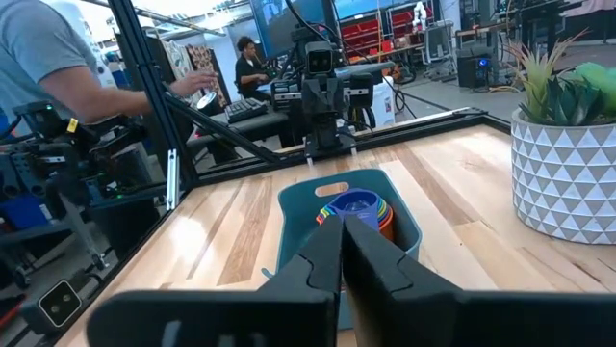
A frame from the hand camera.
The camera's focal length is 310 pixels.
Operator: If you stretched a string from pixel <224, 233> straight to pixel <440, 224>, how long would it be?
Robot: Straight line: 34.3 cm.
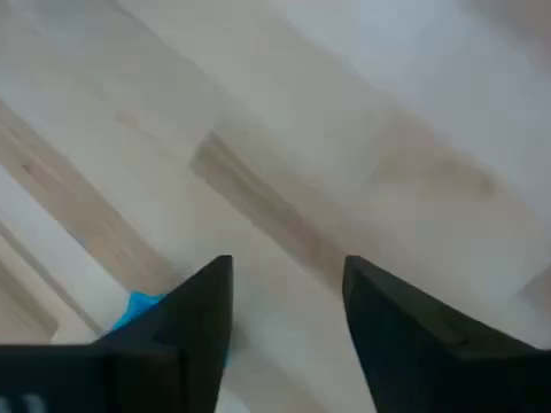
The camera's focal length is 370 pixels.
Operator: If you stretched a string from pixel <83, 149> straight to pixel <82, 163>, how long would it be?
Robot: Straight line: 0.9 cm.
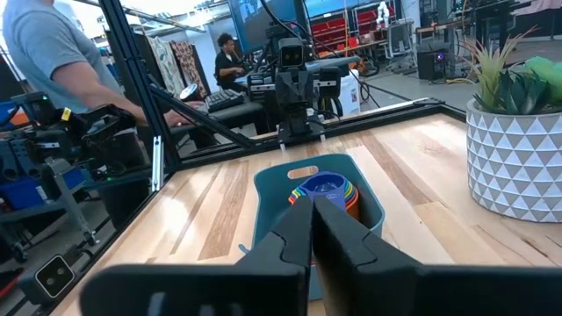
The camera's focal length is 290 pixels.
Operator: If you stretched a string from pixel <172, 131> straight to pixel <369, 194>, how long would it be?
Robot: Straight line: 66.8 cm.
